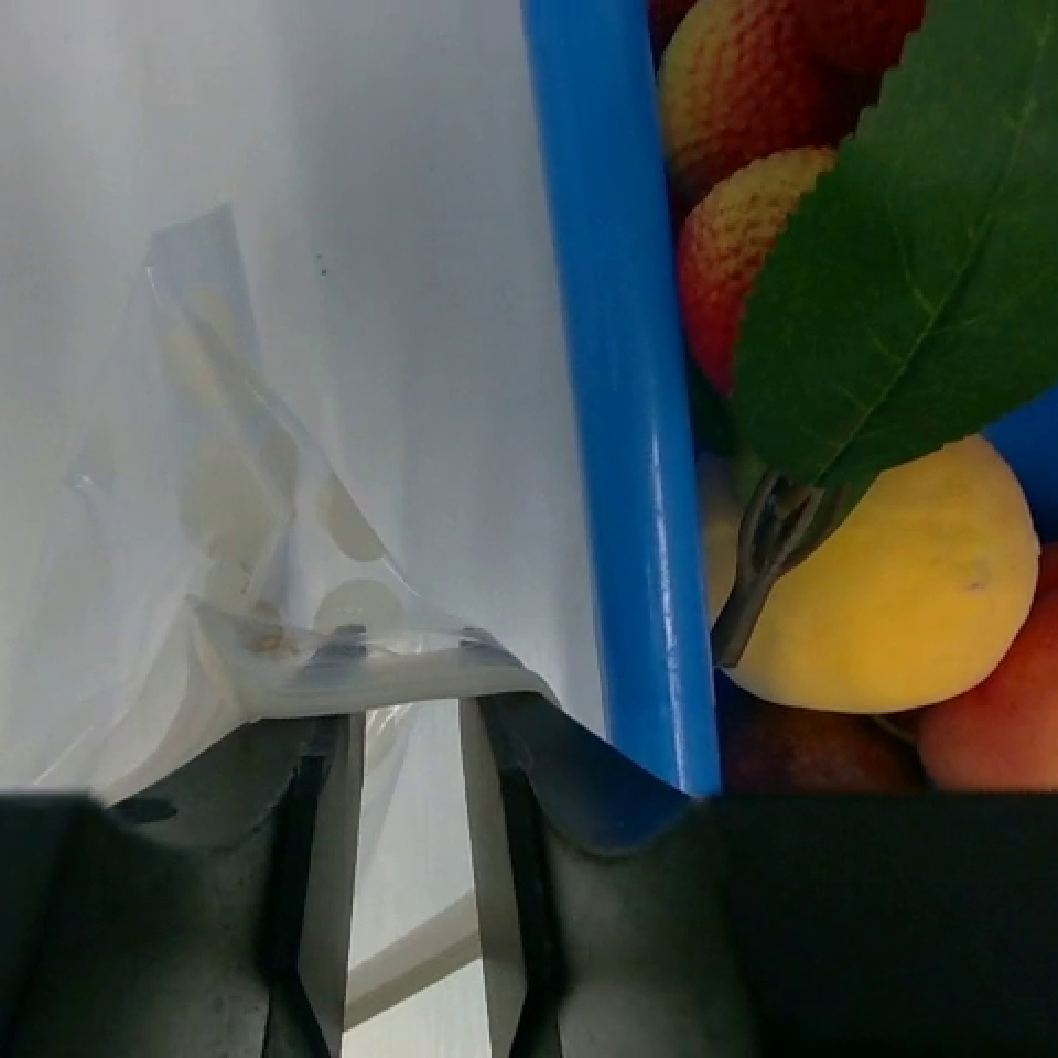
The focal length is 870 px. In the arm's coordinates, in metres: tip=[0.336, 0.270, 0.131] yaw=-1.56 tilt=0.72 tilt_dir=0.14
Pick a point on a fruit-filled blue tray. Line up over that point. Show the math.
Fruit-filled blue tray: pixel (591, 60)
Going straight down, the gripper lands at: (459, 540)
Gap right in the picture ≈ 0.029 m
Gap up in the picture ≈ 0.093 m
Picture right, in the arm's axes = (cos(yaw), sin(yaw)) = (cos(-1.56), sin(-1.56)) = (0.011, -1.000)
Picture up, in the arm's axes = (-sin(yaw), cos(yaw)) = (1.000, 0.011)
Move = gap right × picture right + gap up × picture up = 0.029 × (0.011, -1.000) + 0.093 × (1.000, 0.011) = (0.093, -0.028) m
Goal = tip + move = (0.336, 0.270) + (0.093, -0.028) = (0.429, 0.242) m
Length of the move = √(0.093² + (-0.028)²) = 0.097 m
Lined up before the move (within 0.02 m)? 0.097 ≥ 0.02, so no
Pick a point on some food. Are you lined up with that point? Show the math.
Food: pixel (728, 236)
Going straight down, the gripper lands at: (459, 540)
Gap right in the picture ≈ 0.047 m
Gap up in the picture ≈ 0.064 m
Picture right, in the arm's axes = (cos(yaw), sin(yaw)) = (cos(-1.56), sin(-1.56)) = (0.011, -1.000)
Picture up, in the arm's axes = (-sin(yaw), cos(yaw)) = (1.000, 0.011)
Move = gap right × picture right + gap up × picture up = 0.047 × (0.011, -1.000) + 0.064 × (1.000, 0.011) = (0.065, -0.046) m
Goal = tip + move = (0.336, 0.270) + (0.065, -0.046) = (0.401, 0.224) m
Length of the move = √(0.065² + (-0.046)²) = 0.080 m
Lined up (within 0.02 m)? 0.080 ≥ 0.02, so no
